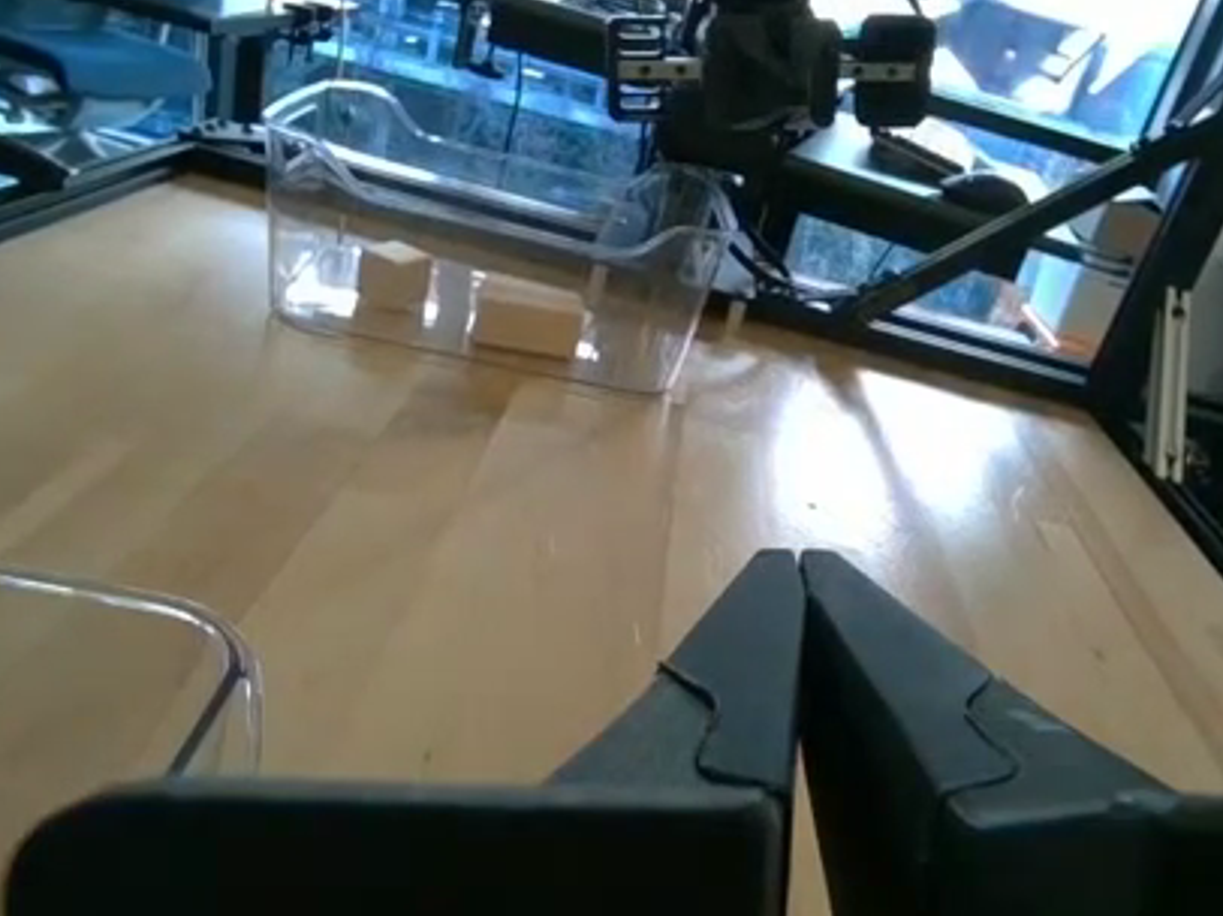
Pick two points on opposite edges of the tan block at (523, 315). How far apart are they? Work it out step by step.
Physical span ≈ 6.0 cm
Endpoints: (477, 307), (581, 327)
Span in pixels = √((581 - 477)² + (327 - 307)²) = 106 px
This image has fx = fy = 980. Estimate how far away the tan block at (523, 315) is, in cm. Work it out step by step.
Distance = focal length × physical span / span in pixels = 980 × 6.0 / 106 = 55.5 cm
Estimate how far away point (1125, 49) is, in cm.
340.7
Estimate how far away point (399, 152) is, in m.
0.640
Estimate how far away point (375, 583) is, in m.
0.362
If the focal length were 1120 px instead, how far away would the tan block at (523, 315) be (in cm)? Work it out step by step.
Distance = focal length × physical span / span in pixels = 1120 × 6.0 / 106 = 63.4 cm
